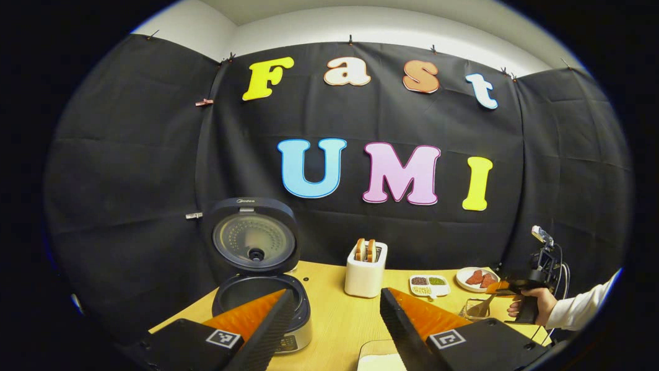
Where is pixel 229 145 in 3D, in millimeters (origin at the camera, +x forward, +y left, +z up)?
(1010, 561, 265)

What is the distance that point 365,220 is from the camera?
0.917m

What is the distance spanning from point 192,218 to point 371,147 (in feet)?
3.405

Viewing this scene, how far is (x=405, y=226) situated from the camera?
883 millimetres

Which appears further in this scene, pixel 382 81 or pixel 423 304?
pixel 382 81

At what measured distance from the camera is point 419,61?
0.828 metres

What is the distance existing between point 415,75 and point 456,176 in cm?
63.7

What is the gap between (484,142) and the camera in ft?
2.534

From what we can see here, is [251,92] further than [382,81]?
Yes

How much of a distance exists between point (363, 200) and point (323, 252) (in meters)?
0.365

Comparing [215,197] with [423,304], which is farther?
[215,197]

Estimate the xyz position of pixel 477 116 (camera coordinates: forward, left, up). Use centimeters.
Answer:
(77.2, -75.0, 43.6)

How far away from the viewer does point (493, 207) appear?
0.785 m

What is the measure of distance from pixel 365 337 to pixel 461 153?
0.942 meters

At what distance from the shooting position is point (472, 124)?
2.567 ft

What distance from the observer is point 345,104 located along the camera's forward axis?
3.017 ft

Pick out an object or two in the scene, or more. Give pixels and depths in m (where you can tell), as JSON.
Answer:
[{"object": "rice cooker", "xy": [244, 290], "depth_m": 0.422}, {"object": "table", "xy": [338, 322], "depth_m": 0.459}, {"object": "wall", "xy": [127, 161]}]

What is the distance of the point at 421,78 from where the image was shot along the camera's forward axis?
83.4 cm
